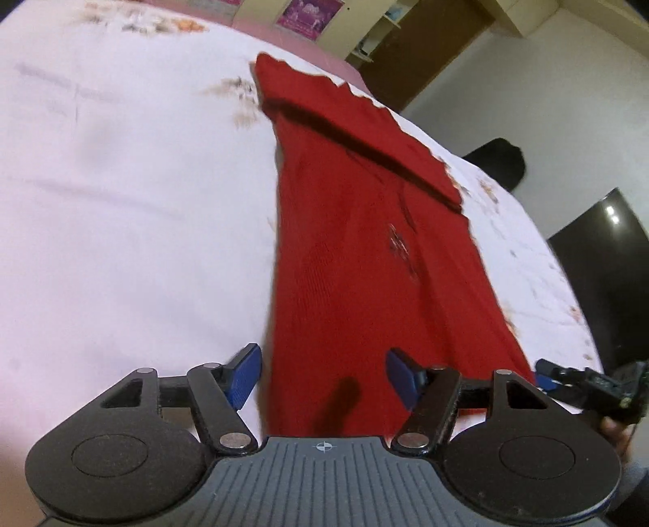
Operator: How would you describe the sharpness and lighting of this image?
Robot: The image is reasonably sharp, with soft and fairly even indoor lighting.
Operator: distance camera the point seen at (426, 52)
Report lengths in centimetres.
Robot: The depth of the point seen at (426, 52) is 266 cm.
Operator: How far does the camera sit from the white floral bedsheet seen at (121, 203), in centimetres?
Robot: Measured from the camera, the white floral bedsheet seen at (121, 203) is 15 cm away.
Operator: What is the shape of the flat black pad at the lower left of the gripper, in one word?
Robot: Round
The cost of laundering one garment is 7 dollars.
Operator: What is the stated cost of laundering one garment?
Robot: 7 dollars
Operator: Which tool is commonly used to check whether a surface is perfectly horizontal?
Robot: A spirit level
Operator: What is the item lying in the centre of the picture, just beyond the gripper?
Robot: A folded red garment or cloth
